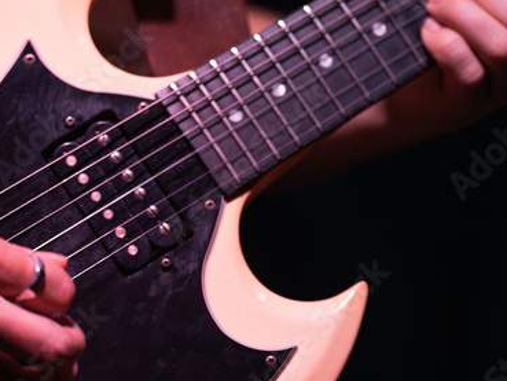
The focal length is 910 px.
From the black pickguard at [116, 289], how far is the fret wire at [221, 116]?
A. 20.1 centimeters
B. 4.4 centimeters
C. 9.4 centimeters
C
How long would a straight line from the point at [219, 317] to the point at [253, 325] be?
1.6 centimeters
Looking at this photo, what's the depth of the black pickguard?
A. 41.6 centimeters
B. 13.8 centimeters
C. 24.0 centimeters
A
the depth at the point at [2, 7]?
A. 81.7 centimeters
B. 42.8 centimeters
B
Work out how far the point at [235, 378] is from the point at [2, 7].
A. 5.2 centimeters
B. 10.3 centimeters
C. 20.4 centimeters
C
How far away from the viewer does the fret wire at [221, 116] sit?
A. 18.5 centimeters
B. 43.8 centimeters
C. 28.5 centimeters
B
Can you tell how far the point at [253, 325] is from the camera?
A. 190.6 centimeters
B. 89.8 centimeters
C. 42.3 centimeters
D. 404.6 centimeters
C
